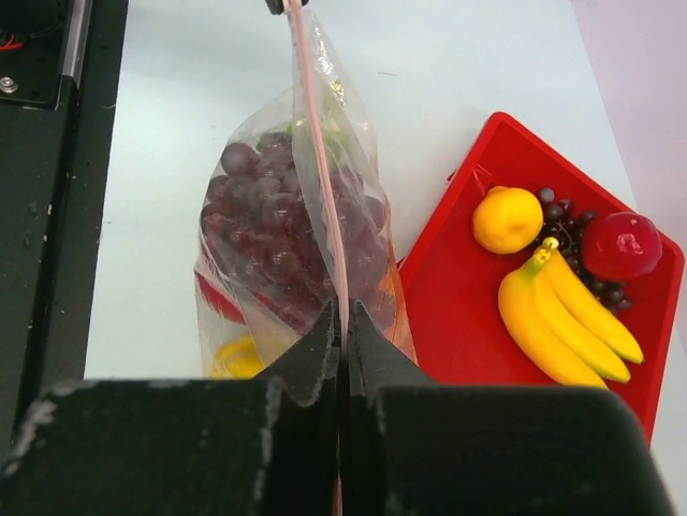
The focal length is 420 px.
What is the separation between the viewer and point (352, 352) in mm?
97

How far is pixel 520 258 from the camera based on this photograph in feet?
1.663

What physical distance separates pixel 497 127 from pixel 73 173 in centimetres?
45.2

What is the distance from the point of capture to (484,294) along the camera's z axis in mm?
482

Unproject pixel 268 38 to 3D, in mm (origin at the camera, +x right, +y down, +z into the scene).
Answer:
(-98, -273, 513)

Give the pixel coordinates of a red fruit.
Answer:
[220,299]

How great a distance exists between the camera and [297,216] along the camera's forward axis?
193 millimetres

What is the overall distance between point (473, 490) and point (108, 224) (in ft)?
1.412

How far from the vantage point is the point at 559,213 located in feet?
1.576

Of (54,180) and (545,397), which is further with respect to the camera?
(54,180)

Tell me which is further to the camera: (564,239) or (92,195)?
(564,239)

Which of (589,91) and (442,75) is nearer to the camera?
(442,75)

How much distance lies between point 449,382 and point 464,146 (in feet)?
0.996

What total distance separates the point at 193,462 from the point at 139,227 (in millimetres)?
412

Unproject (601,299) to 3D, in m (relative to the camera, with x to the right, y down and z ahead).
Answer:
(0.307, 0.047, 0.504)

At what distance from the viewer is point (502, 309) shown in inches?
17.99

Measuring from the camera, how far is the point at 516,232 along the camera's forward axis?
45.8cm

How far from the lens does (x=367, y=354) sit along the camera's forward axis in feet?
0.309
